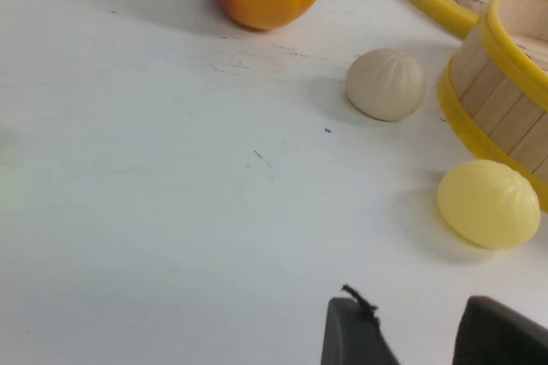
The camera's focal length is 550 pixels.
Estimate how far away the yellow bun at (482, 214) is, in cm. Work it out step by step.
Real size ≈ 4.4 cm
Opposite edges: (466, 241), (511, 169)
Apparent size = √((511 − 466)² + (241 − 169)²) = 85 px
Distance from the camera = focal length × real size ÷ apparent size = 550 × 4.4 ÷ 85 = 28.5 cm
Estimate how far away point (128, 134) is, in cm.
30.0
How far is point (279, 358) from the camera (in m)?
0.228
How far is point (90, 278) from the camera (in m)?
0.232
